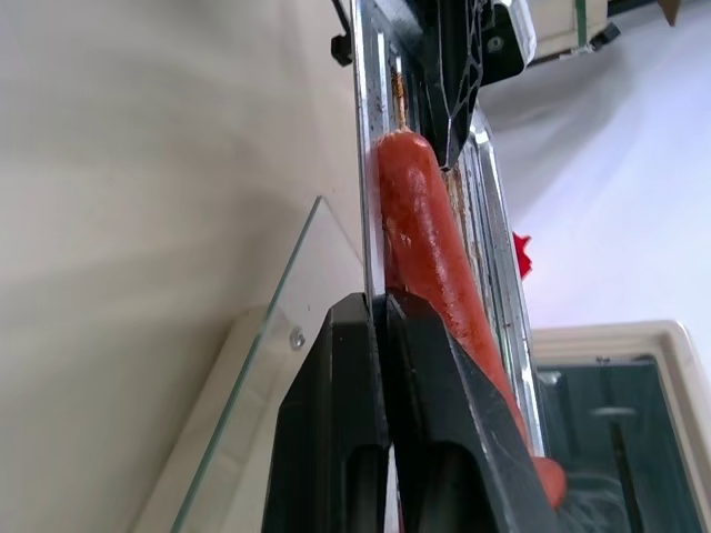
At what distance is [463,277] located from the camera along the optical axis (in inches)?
4.21

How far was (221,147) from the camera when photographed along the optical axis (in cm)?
22.9

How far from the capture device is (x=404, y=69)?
0.464 feet

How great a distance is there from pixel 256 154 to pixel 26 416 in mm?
173

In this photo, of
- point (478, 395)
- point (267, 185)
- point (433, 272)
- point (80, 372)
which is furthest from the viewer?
point (267, 185)

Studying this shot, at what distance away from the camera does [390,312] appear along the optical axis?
0.09 meters

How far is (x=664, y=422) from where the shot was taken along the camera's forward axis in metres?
0.23

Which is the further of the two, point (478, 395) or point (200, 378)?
point (200, 378)

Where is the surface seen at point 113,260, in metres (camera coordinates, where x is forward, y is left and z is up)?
(0.162, 0.088, 0.002)

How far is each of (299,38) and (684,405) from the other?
1.110 feet

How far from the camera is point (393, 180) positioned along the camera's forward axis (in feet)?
0.35

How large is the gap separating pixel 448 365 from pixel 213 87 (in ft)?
0.71

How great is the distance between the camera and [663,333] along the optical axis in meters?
0.25

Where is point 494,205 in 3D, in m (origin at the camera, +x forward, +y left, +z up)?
(0.207, -0.068, 0.028)

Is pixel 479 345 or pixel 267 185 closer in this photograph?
pixel 479 345

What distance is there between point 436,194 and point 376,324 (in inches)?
1.46

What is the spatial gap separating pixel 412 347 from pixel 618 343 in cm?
25.0

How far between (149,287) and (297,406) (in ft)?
0.43

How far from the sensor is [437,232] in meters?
0.10

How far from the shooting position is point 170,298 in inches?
7.16

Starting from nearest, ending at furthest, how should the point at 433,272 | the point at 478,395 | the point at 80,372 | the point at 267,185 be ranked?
the point at 478,395 < the point at 433,272 < the point at 80,372 < the point at 267,185

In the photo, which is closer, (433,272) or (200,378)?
(433,272)

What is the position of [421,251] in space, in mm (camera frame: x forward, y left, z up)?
(104, -17, 3)
